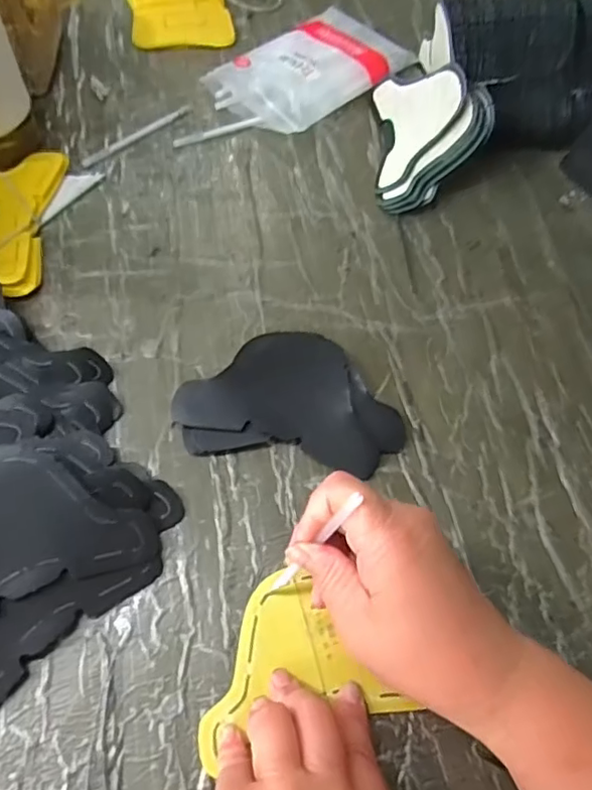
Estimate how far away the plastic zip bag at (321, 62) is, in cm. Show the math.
Edge pixels: (201, 81), (416, 57)
Actual size ~ 20.5 cm
Size in the image = sqrt((416 - 201)**2 + (81 - 57)**2) = 216 px
Focal length ~ 600 px
Distance = focal length * actual size / size in the image = 600 * 20.5 / 216 = 56.9 cm
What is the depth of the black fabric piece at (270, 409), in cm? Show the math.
Edge pixels: (173, 394), (405, 427)
Actual size ~ 15.6 cm
Size in the image = sqrt((405 - 173)**2 + (427 - 394)**2) = 234 px
Distance = focal length * actual size / size in the image = 600 * 15.6 / 234 = 40.0 cm
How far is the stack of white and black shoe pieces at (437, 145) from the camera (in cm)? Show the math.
Edge pixels: (430, 73), (429, 203)
Actual size ~ 11.1 cm
Size in the image = sqrt((430 - 429)**2 + (203 - 73)**2) = 130 px
Distance = focal length * actual size / size in the image = 600 * 11.1 / 130 = 51.2 cm
